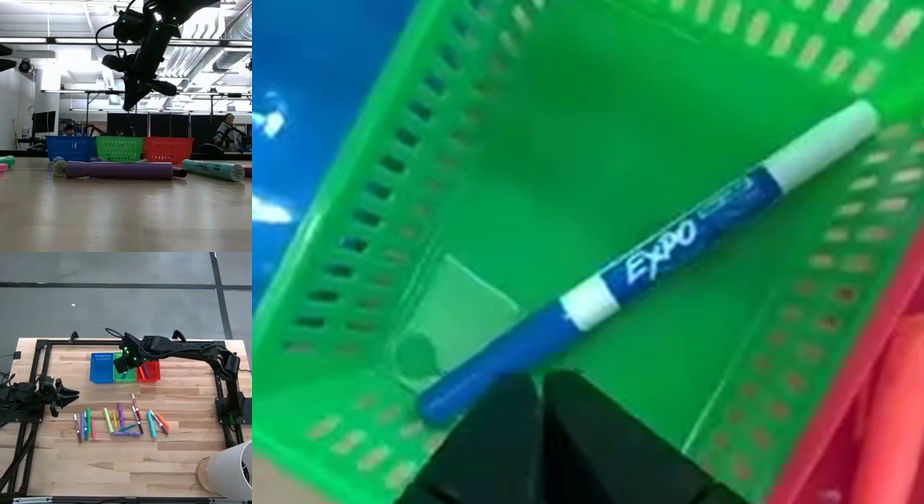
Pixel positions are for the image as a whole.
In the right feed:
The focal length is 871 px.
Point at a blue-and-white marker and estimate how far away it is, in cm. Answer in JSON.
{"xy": [647, 270], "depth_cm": 21.4}
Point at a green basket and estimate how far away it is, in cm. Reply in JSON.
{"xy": [661, 126], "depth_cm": 22.8}
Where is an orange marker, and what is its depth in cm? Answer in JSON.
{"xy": [898, 417], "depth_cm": 20.1}
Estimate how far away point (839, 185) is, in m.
0.216
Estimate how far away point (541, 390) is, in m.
0.099
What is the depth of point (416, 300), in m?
0.240
